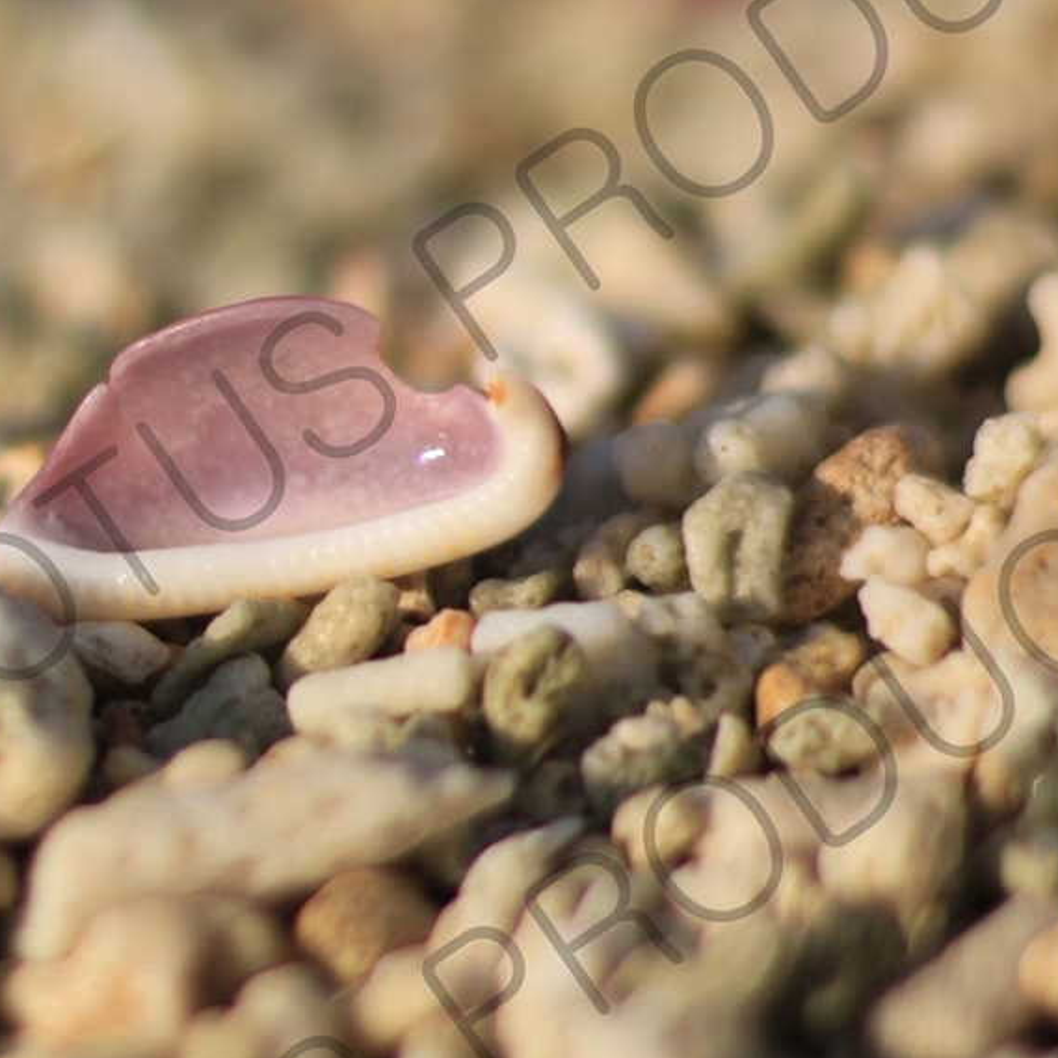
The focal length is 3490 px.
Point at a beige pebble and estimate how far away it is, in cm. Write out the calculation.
Position in the image: (244, 835)
Edge pixels: (32, 880), (512, 780)
Size in pixels = sqrt((512 - 32)^2 + (880 - 780)^2) = 490 px
Physical size ≈ 1.5 cm
Depth = focal length * physical size / size in pixels = 3490 * 1.5 / 490 = 10.7 cm
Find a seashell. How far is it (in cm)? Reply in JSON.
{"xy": [268, 473], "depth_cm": 11.5}
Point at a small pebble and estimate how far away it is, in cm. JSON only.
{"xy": [960, 999], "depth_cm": 10.5}
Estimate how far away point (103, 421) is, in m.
0.12
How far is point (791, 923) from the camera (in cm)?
10.6
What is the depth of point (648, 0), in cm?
11.8
